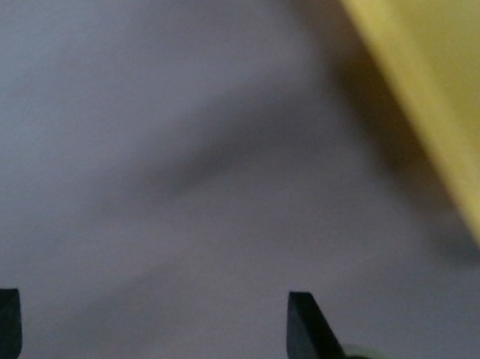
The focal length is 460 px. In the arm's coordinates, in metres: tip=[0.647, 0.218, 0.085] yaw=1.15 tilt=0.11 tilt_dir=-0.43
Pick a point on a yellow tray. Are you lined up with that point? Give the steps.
Yellow tray: at (400, 86)
Going straight down, the gripper lands at: (167, 211)
Error right in the picture ≈ 0.107 m
Error up in the picture ≈ 0.070 m
Picture right, in the arm's axes = (cos(yaw), sin(yaw)) = (cos(1.15), sin(1.15)) = (0.408, 0.913)
Picture up, in the arm's axes = (-sin(yaw), cos(yaw)) = (-0.913, 0.408)
Move = error right × picture right + error up × picture up = 0.107 × (0.408, 0.913) + 0.070 × (-0.913, 0.408) = (-0.020, 0.126) m
Target = tip + move = (0.647, 0.218) + (-0.020, 0.126) = (0.627, 0.344) m
Distance to move = √((-0.020)² + 0.126²) = 0.128 m
Lined up (within 0.02 m)? 0.128 ≥ 0.02, so no
